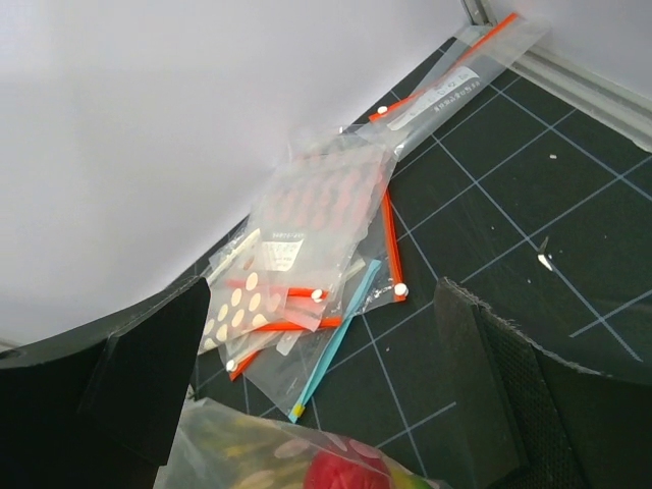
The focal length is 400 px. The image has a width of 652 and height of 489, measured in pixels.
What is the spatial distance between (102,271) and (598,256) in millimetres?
873

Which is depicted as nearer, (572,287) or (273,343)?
(572,287)

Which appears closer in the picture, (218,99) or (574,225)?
(574,225)

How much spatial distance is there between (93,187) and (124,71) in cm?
22.6

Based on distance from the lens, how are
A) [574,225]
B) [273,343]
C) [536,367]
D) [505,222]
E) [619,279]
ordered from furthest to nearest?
1. [273,343]
2. [505,222]
3. [574,225]
4. [619,279]
5. [536,367]

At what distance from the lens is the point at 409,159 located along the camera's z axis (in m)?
0.59

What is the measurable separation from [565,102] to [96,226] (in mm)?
804

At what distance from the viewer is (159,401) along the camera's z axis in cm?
10.7

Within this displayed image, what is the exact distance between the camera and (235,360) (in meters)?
0.60

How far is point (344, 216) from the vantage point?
23.53 inches

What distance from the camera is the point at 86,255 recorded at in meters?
0.81

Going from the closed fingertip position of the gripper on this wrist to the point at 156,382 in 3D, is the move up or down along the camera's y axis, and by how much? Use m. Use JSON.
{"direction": "down", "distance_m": 0.019}

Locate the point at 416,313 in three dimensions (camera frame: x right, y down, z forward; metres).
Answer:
(0.102, 0.079, 0.458)

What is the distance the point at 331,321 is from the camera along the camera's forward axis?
50.8 cm

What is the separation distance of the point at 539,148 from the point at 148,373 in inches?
19.12

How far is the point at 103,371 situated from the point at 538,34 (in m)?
0.65

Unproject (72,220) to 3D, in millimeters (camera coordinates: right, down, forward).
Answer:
(-483, -44, 749)

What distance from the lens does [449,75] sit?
58.8cm

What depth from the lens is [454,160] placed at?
532 mm

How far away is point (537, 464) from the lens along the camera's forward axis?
0.253ft

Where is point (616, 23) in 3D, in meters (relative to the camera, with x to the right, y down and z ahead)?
(0.298, -0.227, 0.407)

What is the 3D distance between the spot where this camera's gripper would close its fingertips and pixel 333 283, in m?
0.39

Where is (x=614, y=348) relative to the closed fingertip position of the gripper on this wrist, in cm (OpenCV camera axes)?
(24.0, 6.9, 17.6)

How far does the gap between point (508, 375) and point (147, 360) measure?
87 mm

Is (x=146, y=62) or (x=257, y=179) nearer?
(x=146, y=62)

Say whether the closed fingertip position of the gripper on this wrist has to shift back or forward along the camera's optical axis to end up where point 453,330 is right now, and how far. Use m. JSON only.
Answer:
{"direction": "back", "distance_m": 0.020}

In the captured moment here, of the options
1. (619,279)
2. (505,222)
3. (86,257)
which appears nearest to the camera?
(619,279)
